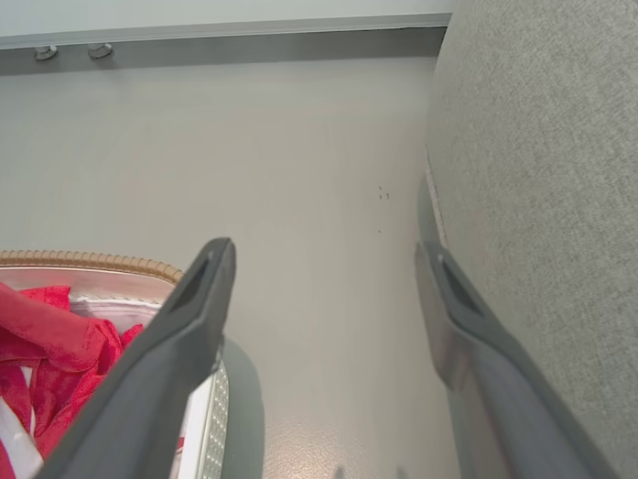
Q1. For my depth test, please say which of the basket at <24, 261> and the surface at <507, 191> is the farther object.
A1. The basket at <24, 261> sits farther back.

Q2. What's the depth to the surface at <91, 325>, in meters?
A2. That's 0.319 m.

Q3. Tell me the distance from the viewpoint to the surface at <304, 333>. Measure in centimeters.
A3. It's roughly 45.8 cm from the lens.

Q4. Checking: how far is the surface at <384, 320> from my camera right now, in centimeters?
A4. Maybe 46.2 cm.

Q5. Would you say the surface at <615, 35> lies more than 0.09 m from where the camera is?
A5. Yep

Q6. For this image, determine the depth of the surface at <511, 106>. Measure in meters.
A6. 0.239 m, roughly.

